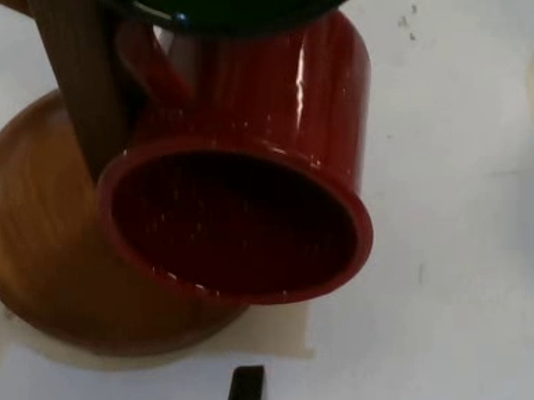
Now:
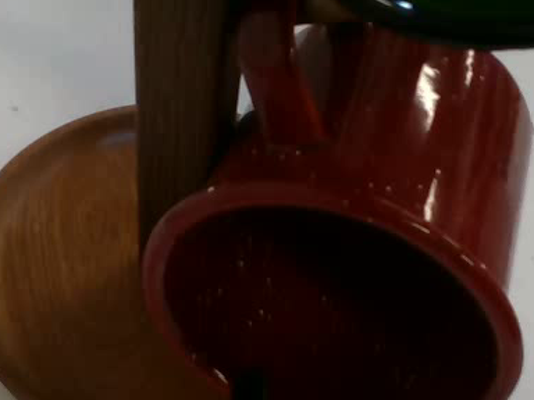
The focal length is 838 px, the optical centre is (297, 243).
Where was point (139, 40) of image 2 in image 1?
[50, 56]
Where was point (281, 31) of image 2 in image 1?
[145, 31]
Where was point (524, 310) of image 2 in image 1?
[416, 175]
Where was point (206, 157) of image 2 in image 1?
[123, 125]
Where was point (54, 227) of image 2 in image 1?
[32, 196]
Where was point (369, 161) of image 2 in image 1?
[231, 107]
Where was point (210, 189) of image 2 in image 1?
[124, 152]
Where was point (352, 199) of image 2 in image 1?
[222, 137]
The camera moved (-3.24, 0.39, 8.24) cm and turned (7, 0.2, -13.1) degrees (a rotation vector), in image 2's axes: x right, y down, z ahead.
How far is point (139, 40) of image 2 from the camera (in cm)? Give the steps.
Match in image 1: (50, 56)
Lens distortion: small
Corrected for the turn = (50, 56) rotated by (-7, -0.2, 13.1) degrees = (89, 110)
Shift in y = 110 − 40 = 70 px
Pixels from centre = 110 − 243 = -133 px
Depth = (focal length × move down − pixels from centre × move ahead) / shift = (838 × 0.39 − (-133) × 8.24) / 70 = (326.82 − (-1095.92)) / 70 = 1422.74 / 70 = 20.3 cm
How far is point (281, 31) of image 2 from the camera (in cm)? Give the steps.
Match in image 1: (145, 31)
Lens distortion: small
Corrected for the turn = (145, 31) rotated by (-7, -0.2, 13.1) degrees = (185, 108)
Shift in x = 185 − 281 = -96 px
Pixels from centre = 185 − 297 = -112 px
Depth = (focal length × move right − pixels from centre × move ahead) / shift = (838 × (-3.24) − (-112) × 8.24) / (-96) = (-2715.12 − (-922.88)) / (-96) = -1792.24 / (-96) = 18.7 cm
